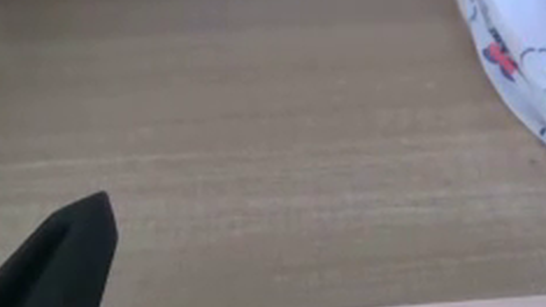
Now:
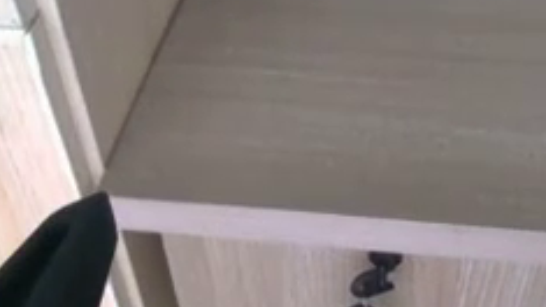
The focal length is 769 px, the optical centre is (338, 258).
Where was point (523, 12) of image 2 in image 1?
[316, 53]
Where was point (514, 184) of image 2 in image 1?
[316, 258]
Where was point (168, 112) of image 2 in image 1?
out of view
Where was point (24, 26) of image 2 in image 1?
out of view
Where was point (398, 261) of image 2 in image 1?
out of view
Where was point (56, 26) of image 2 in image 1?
out of view
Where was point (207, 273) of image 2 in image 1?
out of view
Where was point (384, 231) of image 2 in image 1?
out of view
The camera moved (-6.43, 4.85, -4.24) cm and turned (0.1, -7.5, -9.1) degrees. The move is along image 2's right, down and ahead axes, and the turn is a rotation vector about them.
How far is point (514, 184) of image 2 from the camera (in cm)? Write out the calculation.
Same point in image 1: (316, 258)
Lens distortion: small
With the camera's turn undone = (316, 258) rotated by (-0.1, 7.5, 9.1) degrees = (417, 264)
Shift in x = 417 - 514 = -97 px
Pixels from centre = 417 - 338 = 79 px
Depth = (focal length * move right - pixels from centre * move ahead) / shift = (769 * (-6.43) - 79 * (-4.24)) / (-97) = (-4944.67 - (-334.96)) / (-97) = -4609.71 / (-97) = 47.5 cm
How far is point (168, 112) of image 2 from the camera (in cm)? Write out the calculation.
Same point in image 1: out of view, so can't triangulate
Depth: about 50.7 cm
